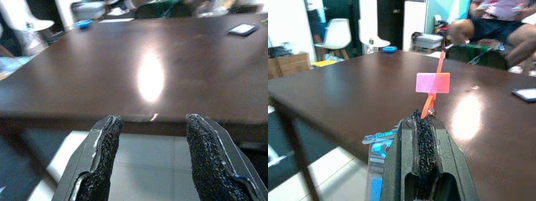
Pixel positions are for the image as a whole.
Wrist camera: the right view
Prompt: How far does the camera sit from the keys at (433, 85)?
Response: Around 11.9 centimetres.

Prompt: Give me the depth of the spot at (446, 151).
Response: Around 7.6 centimetres.

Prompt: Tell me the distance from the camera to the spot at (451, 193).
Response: Around 6.6 centimetres.

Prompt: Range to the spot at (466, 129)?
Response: Around 36.4 centimetres.

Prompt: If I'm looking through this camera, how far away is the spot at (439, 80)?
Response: Around 11.8 centimetres.

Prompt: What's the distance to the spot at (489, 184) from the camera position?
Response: Around 25.1 centimetres.

